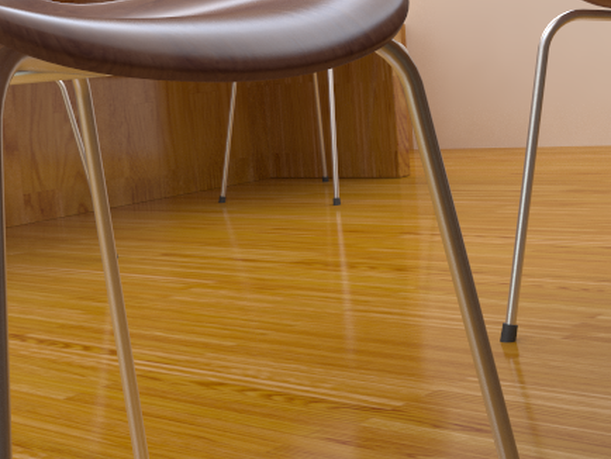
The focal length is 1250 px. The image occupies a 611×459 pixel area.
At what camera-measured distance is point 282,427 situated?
46.0 inches

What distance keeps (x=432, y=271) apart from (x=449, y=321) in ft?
1.19

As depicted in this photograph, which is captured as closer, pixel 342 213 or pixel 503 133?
pixel 342 213

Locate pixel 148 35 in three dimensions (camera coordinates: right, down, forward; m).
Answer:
(-0.07, -0.09, 0.56)

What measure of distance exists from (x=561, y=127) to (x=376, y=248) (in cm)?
184

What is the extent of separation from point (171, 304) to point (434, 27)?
250 cm

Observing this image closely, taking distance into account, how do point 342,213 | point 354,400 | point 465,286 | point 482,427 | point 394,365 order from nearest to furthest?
point 465,286 < point 482,427 < point 354,400 < point 394,365 < point 342,213

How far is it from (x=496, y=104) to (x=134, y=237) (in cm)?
177

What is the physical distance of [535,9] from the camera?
152 inches

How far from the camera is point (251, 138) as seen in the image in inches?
140

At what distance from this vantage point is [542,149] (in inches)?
150

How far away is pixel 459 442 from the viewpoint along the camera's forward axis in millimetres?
1095

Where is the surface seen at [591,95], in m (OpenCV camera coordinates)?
(0.83, -0.40, 3.80)

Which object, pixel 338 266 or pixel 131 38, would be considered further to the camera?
pixel 338 266

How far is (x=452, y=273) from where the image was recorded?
2.47 ft

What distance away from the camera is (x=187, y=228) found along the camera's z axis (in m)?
2.63

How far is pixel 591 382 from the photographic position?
4.13 feet

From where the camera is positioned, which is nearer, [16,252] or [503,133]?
[16,252]

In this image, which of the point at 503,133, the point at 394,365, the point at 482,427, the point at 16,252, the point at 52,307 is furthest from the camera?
the point at 503,133

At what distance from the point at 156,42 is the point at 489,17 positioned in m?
3.52

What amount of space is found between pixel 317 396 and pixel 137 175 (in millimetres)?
2027

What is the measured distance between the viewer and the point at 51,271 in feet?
7.20

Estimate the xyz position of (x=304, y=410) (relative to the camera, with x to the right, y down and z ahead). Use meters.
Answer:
(0.00, 0.17, 1.22)
